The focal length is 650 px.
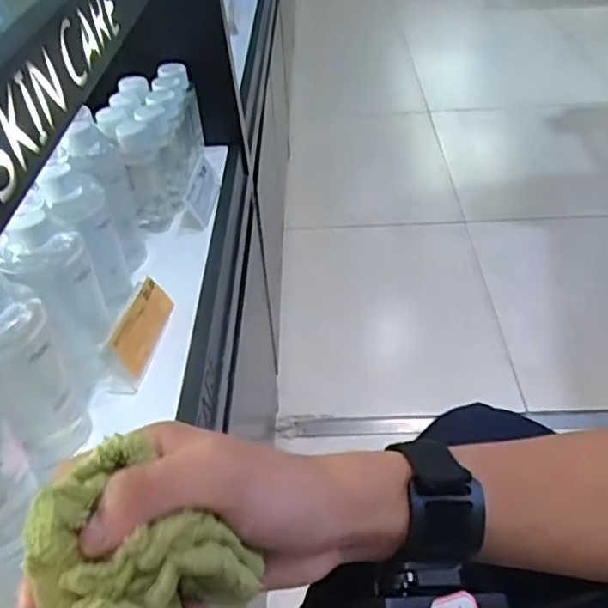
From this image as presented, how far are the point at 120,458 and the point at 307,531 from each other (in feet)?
0.27

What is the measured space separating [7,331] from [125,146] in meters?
0.26

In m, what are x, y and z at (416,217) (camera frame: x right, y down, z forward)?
(0.309, -0.238, 1.778)

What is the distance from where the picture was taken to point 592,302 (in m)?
1.48

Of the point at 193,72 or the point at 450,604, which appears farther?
the point at 193,72

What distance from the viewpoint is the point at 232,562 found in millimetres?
243

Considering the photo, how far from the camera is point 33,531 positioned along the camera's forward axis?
22.7cm

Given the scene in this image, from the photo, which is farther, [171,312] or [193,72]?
[193,72]

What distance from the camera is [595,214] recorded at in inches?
58.37

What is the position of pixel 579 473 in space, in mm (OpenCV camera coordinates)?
(133, 82, 312)

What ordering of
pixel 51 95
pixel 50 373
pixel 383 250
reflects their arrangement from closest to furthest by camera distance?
pixel 51 95 → pixel 50 373 → pixel 383 250

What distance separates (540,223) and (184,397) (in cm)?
118.0

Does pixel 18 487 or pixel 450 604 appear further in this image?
pixel 18 487

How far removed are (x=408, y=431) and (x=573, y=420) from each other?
0.864 ft

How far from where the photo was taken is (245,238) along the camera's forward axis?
68.4cm

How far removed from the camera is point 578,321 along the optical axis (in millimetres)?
1468

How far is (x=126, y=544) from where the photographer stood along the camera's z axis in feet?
0.74

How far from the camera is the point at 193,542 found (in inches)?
9.21

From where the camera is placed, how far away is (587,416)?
103.7 centimetres

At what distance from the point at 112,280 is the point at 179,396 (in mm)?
109

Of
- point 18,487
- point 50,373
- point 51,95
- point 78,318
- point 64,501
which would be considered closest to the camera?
point 64,501

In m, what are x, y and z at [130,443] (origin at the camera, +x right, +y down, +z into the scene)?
(-0.069, 0.056, 0.258)

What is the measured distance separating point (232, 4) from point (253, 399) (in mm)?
663
